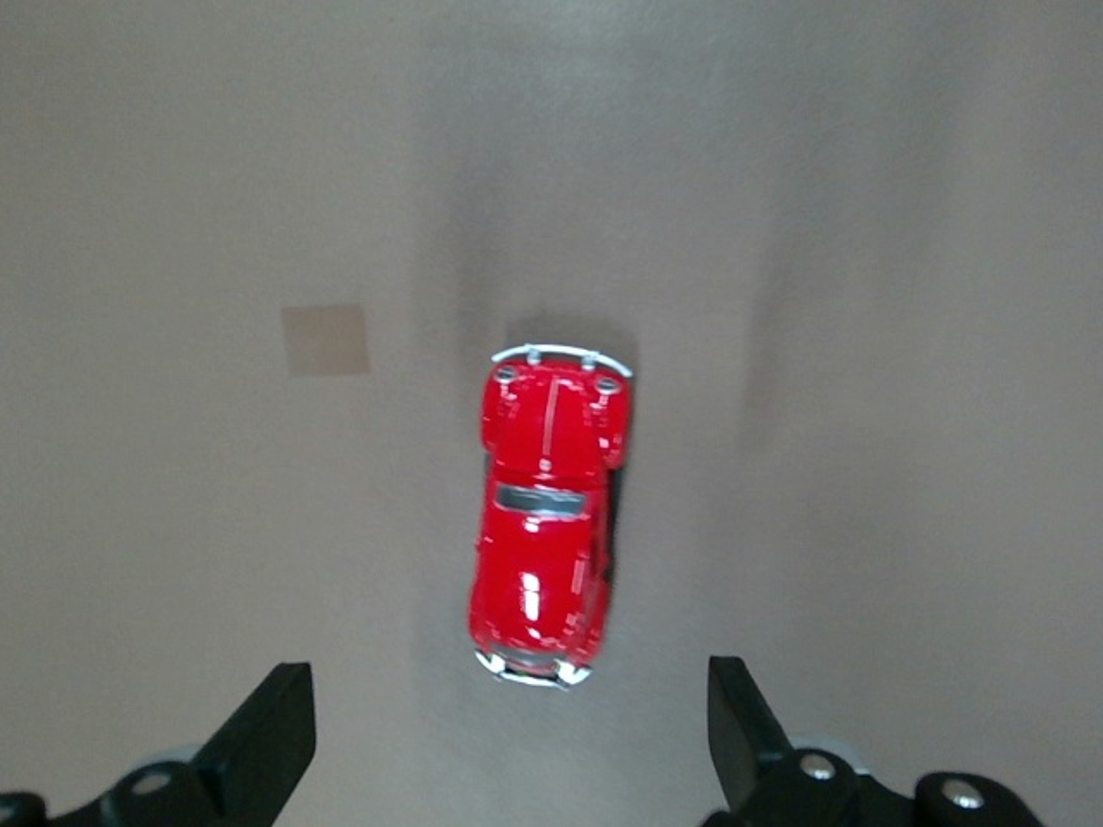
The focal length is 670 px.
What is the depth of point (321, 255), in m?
0.212
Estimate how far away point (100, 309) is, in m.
0.225
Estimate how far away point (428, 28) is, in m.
0.193
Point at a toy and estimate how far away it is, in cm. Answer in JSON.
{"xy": [557, 404], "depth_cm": 19.7}
